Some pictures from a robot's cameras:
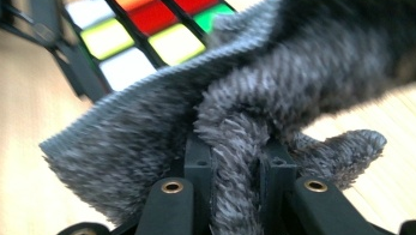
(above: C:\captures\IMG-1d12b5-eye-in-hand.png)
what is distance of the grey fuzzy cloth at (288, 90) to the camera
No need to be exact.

It's roughly 0.08 meters from the lens.

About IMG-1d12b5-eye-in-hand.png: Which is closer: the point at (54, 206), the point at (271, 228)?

The closer one is the point at (271, 228).

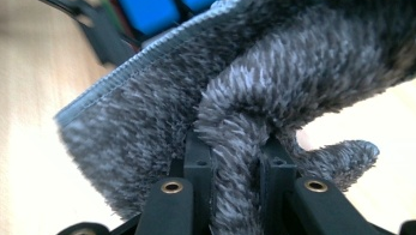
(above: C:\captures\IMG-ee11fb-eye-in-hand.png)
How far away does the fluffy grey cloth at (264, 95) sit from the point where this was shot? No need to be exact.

Roughly 0.08 meters from the viewpoint.

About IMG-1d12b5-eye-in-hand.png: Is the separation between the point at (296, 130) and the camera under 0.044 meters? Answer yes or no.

No.

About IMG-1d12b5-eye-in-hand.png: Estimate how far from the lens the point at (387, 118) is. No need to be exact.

0.22 meters.

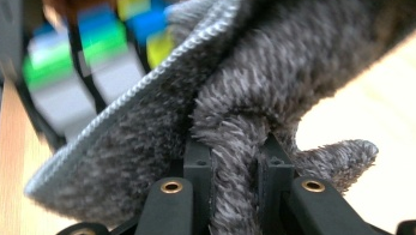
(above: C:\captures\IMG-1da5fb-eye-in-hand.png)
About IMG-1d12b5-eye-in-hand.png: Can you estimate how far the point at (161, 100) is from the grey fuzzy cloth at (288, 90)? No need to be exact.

Around 0.04 meters.

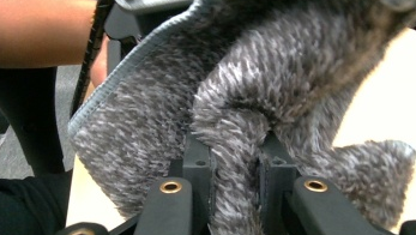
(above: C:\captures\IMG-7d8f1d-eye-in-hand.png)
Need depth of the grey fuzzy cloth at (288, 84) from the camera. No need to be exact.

That's 0.08 meters.

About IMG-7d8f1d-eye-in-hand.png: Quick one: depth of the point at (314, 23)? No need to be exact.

Roughly 0.08 meters from the viewpoint.

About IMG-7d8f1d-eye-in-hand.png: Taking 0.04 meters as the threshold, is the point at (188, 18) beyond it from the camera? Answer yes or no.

Yes.

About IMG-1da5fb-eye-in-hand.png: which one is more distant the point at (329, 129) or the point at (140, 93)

That would be the point at (329, 129).

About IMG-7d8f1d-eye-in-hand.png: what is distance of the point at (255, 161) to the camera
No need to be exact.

About 0.08 meters.

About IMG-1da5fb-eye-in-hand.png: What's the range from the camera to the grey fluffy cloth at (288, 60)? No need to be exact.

Maybe 0.08 meters.

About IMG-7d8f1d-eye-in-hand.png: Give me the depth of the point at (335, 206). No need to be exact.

About 0.06 meters from the camera.

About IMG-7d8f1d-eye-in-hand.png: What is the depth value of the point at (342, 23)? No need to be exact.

About 0.08 meters from the camera.

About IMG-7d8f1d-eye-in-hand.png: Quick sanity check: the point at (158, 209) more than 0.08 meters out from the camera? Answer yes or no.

No.

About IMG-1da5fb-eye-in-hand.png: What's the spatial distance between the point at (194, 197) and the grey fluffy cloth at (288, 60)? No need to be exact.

roughly 0.05 meters

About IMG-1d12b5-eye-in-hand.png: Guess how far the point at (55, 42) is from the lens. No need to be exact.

Roughly 0.11 meters from the viewpoint.

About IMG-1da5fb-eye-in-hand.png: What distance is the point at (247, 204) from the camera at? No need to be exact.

It's roughly 0.08 meters from the lens.

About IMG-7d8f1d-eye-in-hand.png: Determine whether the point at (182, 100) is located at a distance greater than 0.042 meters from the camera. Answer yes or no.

Yes.

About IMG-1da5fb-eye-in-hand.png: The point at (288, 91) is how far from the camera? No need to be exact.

It's 0.08 meters away.

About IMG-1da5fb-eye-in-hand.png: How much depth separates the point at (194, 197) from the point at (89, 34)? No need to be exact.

The gap is 0.03 meters.

